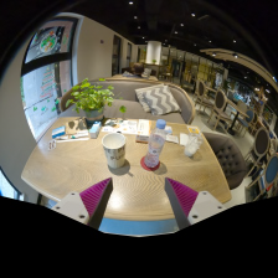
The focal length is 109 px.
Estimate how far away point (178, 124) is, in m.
0.782
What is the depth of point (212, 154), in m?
0.563
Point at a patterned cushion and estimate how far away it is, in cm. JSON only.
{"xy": [158, 99], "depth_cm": 130.1}
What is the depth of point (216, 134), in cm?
88.0
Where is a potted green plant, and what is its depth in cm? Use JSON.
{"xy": [88, 98], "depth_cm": 55.7}
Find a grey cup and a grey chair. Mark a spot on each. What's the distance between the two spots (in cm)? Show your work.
Grey cup: at (114, 150), depth ≈ 36.6 cm
Grey chair: at (228, 155), depth ≈ 74.2 cm
Difference in the image plane ≈ 93.4 cm
Depth difference = 74.2 - 36.6 = 37.6 cm
Distance = √(difference in the image plane² + depth difference²) = √(93.4² + 37.6²) = 100.7 cm
